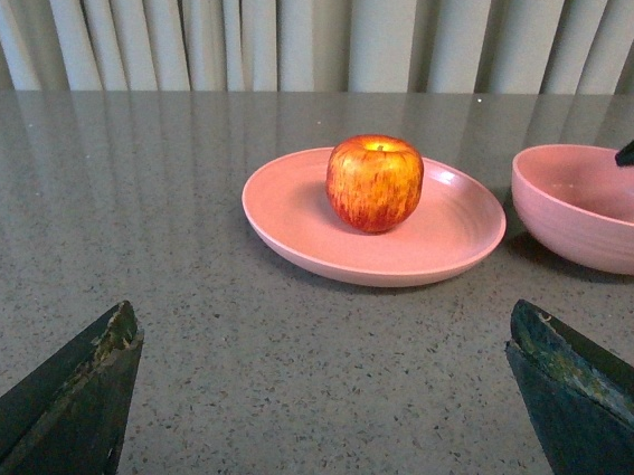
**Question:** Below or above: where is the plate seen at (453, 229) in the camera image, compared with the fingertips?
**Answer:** above

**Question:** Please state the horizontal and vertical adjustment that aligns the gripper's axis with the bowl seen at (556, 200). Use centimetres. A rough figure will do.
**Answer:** 16 centimetres right, 6 centimetres down

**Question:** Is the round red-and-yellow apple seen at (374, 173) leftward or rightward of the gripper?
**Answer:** right

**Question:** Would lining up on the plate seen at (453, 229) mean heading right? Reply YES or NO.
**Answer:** YES

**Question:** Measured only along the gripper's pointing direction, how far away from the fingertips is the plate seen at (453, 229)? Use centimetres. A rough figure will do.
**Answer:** roughly 20 centimetres

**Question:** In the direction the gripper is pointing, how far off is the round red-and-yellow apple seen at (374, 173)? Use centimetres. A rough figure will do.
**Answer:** roughly 19 centimetres

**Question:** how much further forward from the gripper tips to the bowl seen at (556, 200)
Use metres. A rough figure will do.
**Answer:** roughly 0.16 metres

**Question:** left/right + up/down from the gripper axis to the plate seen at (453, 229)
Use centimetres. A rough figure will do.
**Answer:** 12 centimetres right, 11 centimetres down

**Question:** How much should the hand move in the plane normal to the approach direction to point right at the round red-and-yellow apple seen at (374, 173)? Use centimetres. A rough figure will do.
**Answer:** 6 centimetres right, 5 centimetres down

